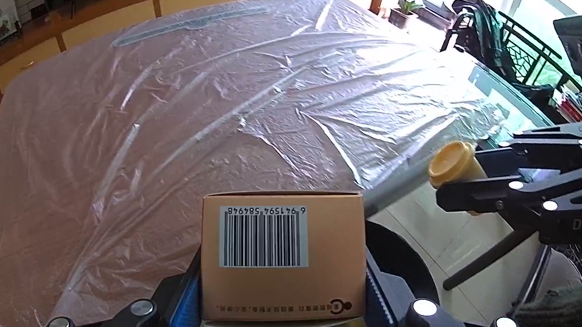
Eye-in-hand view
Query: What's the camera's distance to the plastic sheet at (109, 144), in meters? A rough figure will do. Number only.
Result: 0.24
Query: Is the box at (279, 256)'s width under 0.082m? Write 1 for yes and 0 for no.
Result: 1
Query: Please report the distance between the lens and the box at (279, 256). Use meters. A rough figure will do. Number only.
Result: 0.08
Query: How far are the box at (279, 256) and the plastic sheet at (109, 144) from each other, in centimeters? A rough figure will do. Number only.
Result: 23
